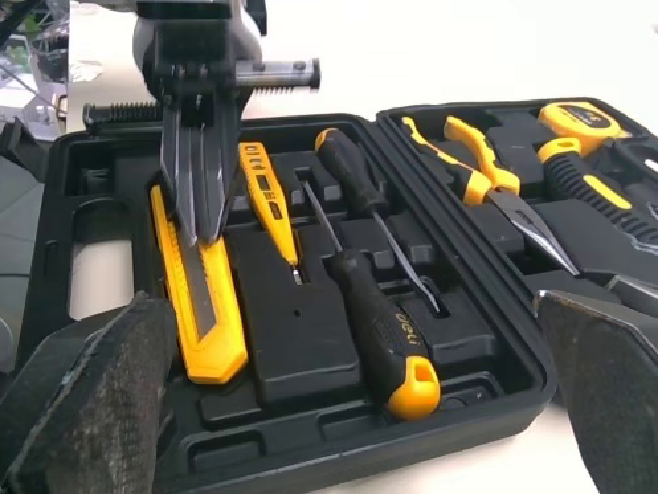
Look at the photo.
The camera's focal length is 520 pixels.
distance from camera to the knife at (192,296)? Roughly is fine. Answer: 0.22 metres
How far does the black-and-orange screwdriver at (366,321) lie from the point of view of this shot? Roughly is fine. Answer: 0.21 metres
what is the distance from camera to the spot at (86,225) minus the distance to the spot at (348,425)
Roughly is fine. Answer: 0.07 metres
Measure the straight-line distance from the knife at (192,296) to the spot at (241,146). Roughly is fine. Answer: 0.13 metres
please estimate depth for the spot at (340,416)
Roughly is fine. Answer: 0.19 metres
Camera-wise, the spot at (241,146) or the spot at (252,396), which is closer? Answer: The spot at (252,396)
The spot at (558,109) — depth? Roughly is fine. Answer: 0.36 metres
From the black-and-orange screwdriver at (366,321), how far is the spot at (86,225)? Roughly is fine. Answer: 0.15 metres
